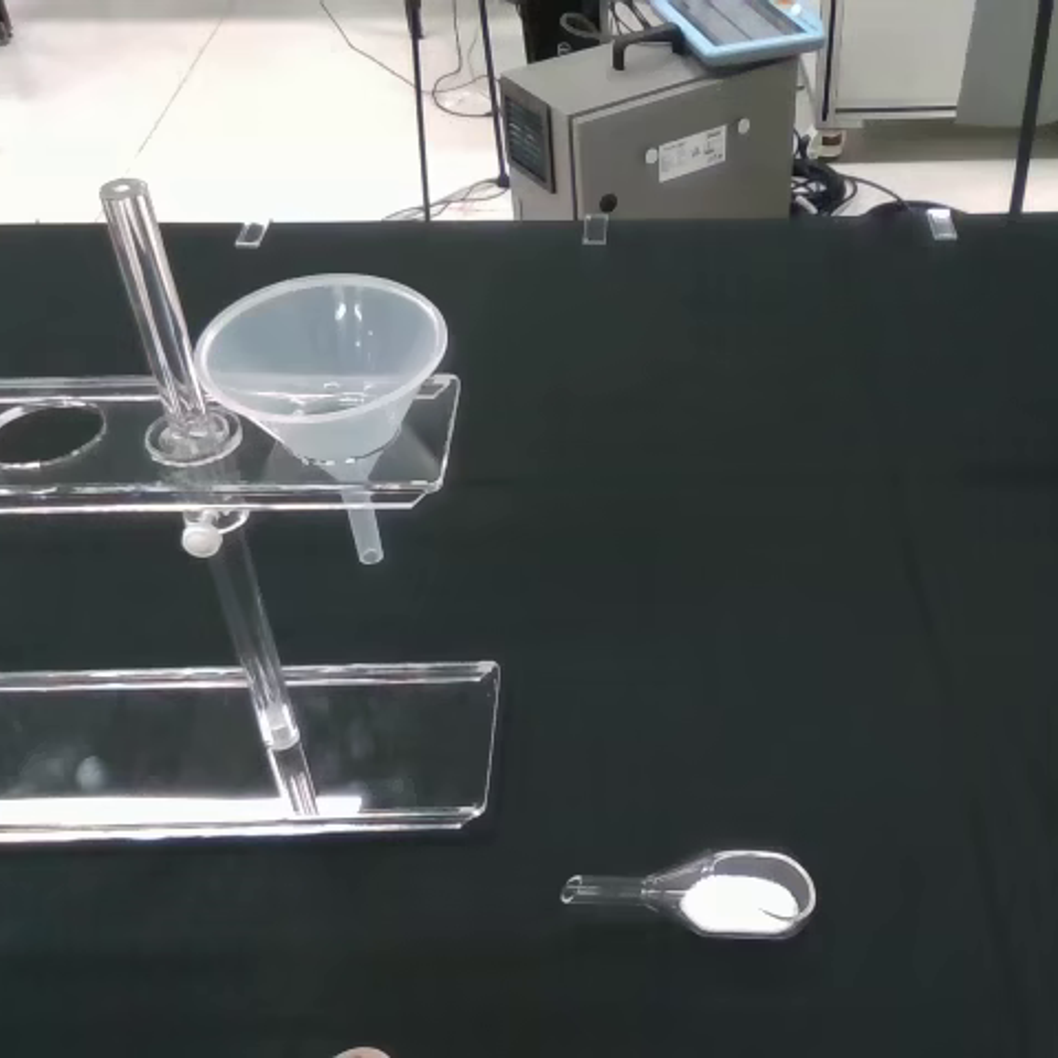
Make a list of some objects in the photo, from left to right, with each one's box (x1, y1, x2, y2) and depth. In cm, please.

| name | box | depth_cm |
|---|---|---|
| clear glass tube | [101, 179, 207, 430] | 49.0 |
| clear scoop | [196, 276, 447, 562] | 53.4 |
| clear glass tube | [207, 527, 300, 749] | 56.6 |
| gray metal box | [500, 44, 798, 220] | 184.4 |
| clear scoop | [560, 851, 816, 939] | 56.8 |
| white powder | [681, 875, 800, 937] | 56.6 |

